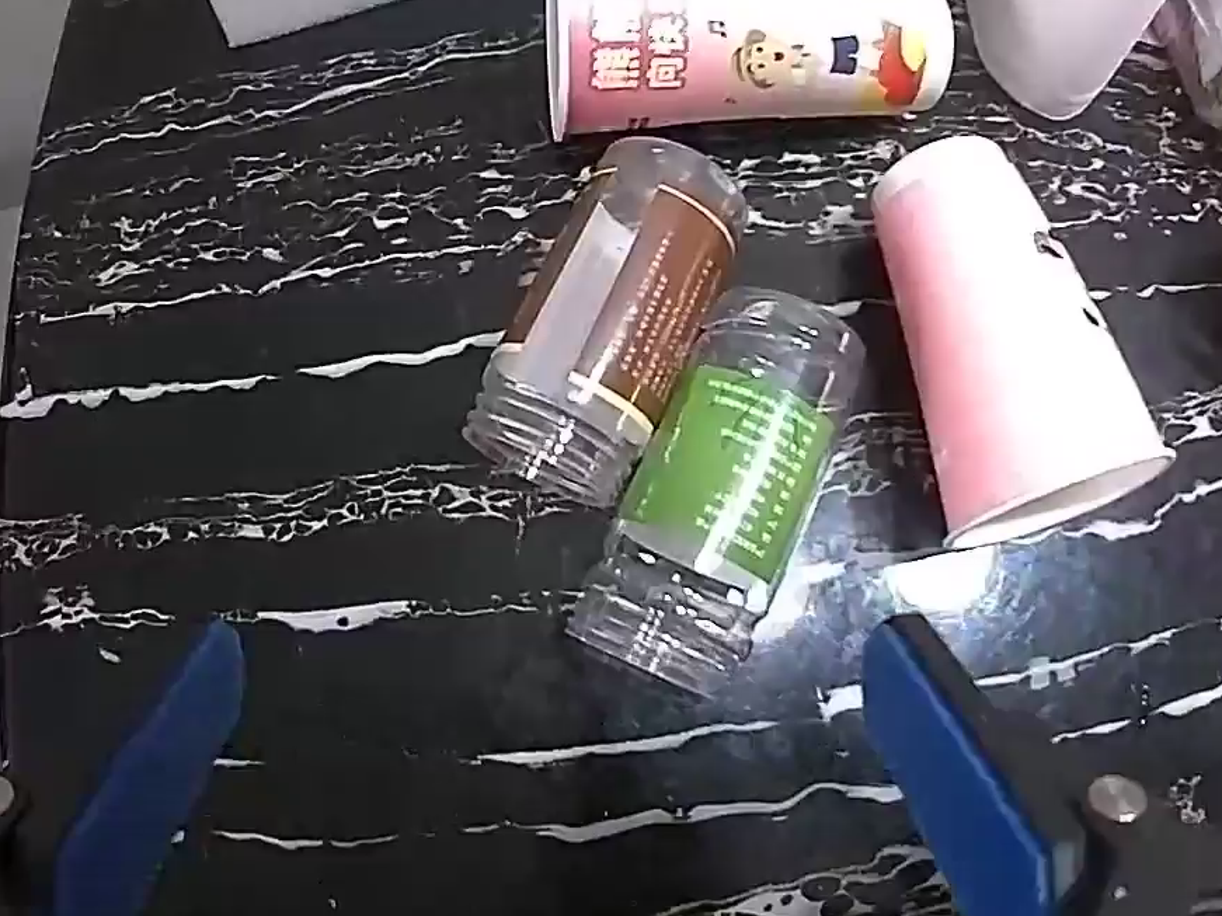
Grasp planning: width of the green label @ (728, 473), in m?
approx. 0.054 m
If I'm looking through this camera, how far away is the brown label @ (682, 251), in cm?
approx. 28.4 cm
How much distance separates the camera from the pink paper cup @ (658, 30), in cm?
approx. 29.6 cm
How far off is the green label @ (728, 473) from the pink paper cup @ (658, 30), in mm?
approx. 160 mm
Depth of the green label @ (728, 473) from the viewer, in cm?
approx. 25.7 cm
